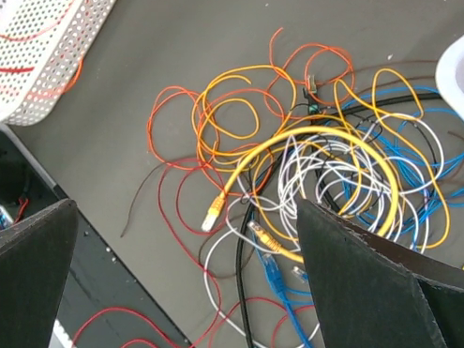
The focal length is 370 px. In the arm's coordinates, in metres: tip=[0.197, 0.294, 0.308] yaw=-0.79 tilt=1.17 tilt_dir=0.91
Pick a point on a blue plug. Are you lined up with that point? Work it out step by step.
Blue plug: pixel (271, 267)
Going straight down, the gripper lands at: (264, 243)
Error right in the image ≈ 0.005 m
Error up in the image ≈ -0.026 m
Image right, in the arm's axes = (cos(yaw), sin(yaw)) = (cos(-0.79), sin(-0.79)) = (0.704, -0.710)
Image up, in the arm's axes = (-sin(yaw), cos(yaw)) = (0.710, 0.704)
Move = error right × image right + error up × image up = 0.005 × (0.704, -0.710) + (-0.026) × (0.710, 0.704) = (-0.015, -0.022) m
Goal = tip + move = (0.197, 0.294) + (-0.015, -0.022) = (0.182, 0.272) m
Length of the move = √((-0.015)² + (-0.022)²) = 0.027 m
Lined up (within 0.02 m)? 0.027 ≥ 0.02, so no
